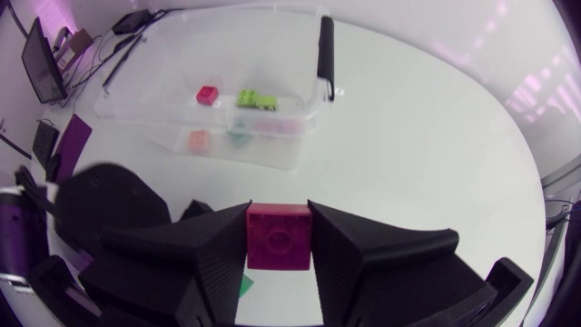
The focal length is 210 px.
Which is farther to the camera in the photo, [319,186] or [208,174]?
[208,174]

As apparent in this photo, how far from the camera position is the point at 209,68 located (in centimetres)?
32.5

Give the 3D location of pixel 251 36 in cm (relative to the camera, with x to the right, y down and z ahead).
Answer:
(-4.4, -16.8, 26.3)

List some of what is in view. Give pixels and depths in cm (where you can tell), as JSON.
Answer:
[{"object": "dark red brick", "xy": [279, 237], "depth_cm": 9.0}, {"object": "clear container", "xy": [300, 136]}]

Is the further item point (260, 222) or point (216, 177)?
point (216, 177)

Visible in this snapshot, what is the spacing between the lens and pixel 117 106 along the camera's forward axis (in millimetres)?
167

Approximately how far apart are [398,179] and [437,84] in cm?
27.5

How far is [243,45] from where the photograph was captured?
0.279m

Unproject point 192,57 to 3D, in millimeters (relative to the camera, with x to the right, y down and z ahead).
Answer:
(-153, -163, 303)

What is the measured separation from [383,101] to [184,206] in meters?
0.398

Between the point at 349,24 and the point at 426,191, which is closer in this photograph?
the point at 426,191

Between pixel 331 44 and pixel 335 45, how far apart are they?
0.992 feet

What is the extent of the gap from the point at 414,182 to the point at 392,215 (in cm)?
6.9

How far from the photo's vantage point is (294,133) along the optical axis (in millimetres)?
149

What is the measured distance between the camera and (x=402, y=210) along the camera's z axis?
0.882 feet

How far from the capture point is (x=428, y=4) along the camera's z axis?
302mm

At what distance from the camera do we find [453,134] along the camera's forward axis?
309 millimetres

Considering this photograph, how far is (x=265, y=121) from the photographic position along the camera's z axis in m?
0.144
